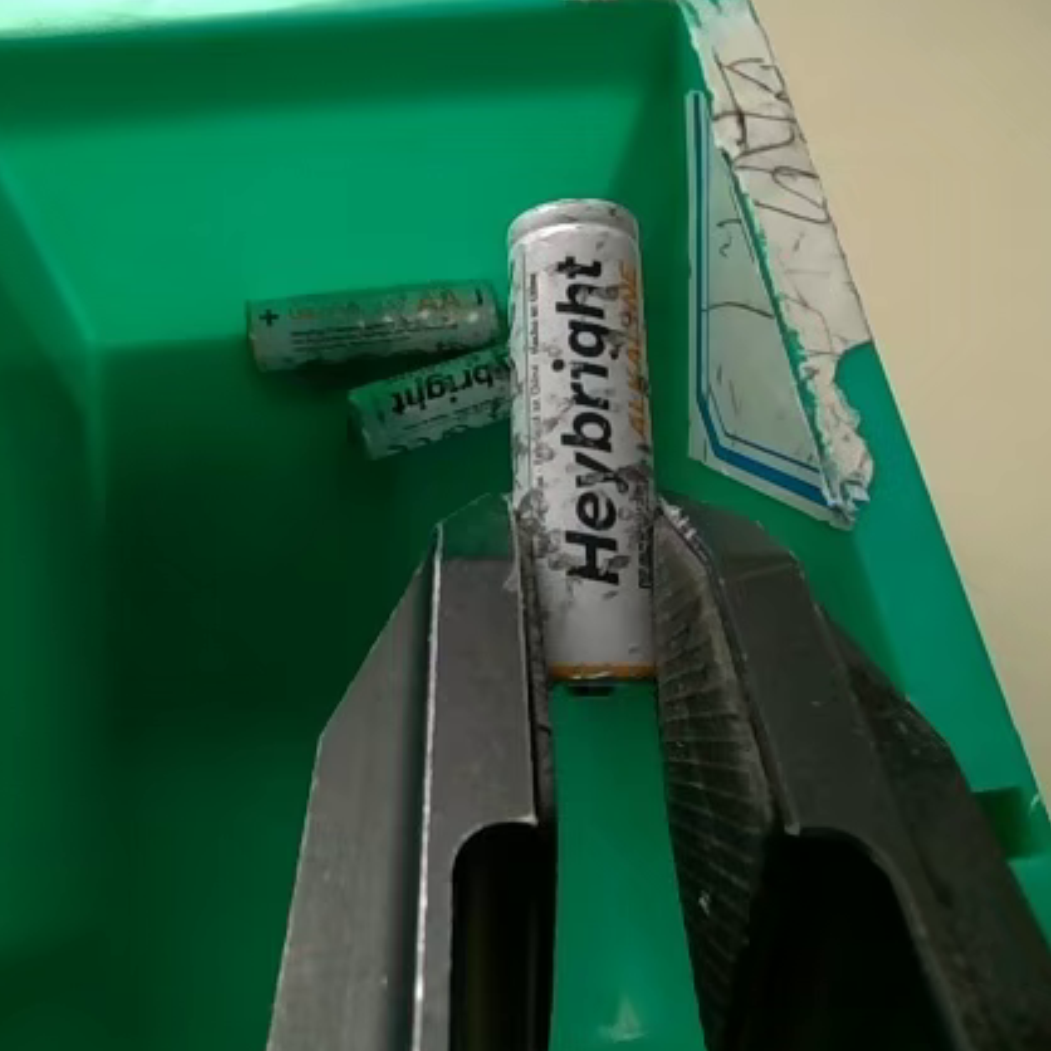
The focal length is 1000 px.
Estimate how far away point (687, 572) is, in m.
0.079
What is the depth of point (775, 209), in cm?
12.7
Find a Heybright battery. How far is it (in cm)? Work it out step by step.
Pixel: (579, 468)
Edge pixels: (514, 442), (649, 437)
Apparent size = sqrt((649 - 514)^2 + (442 - 437)^2) = 135 px
Actual size ≈ 1.3 cm
Depth = focal length * actual size / apparent size = 1000 * 1.3 / 135 = 9.6 cm
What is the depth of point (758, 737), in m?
0.062
